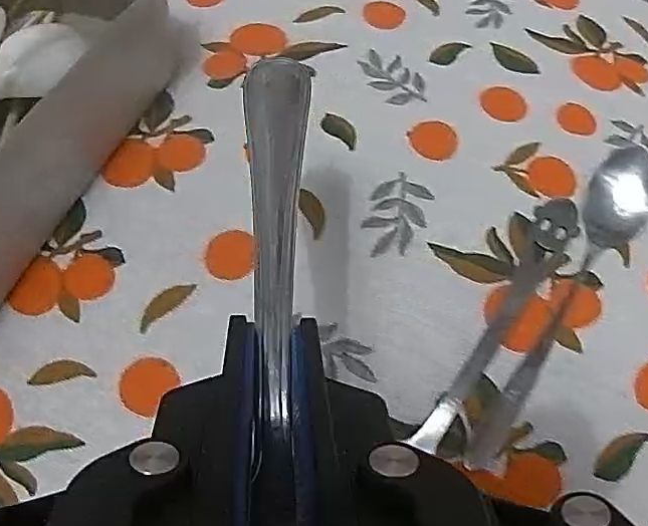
### Measure how far the spot at pixel (9, 387) and the spot at pixel (76, 331) are from each other. Give it in cm.
About 3.3 cm.

### Out of the spot at pixel (545, 207) and the spot at pixel (9, 387), which is closer in?
The spot at pixel (9, 387).

### Let me know the depth of the spot at pixel (173, 494). Give it in cm.
About 7.7 cm.

### Say the depth of the spot at pixel (430, 501). Give it in cm.
About 7.5 cm.

### Identify the one closer to the camera: the spot at pixel (88, 8) or the spot at pixel (76, 331).
The spot at pixel (76, 331).

### From this vantage point, how far off is the spot at pixel (61, 116), in cm?
About 20.6 cm.

### How far is the spot at pixel (88, 8) away from the spot at pixel (545, 207), in cm?
About 24.0 cm.

